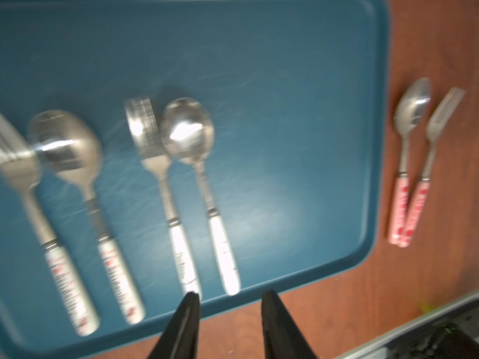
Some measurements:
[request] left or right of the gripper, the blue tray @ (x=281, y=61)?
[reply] right
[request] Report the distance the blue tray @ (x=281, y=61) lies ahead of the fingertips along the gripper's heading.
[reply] 0.138 metres
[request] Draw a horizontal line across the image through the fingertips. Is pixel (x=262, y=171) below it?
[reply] no
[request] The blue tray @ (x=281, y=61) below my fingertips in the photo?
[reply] no
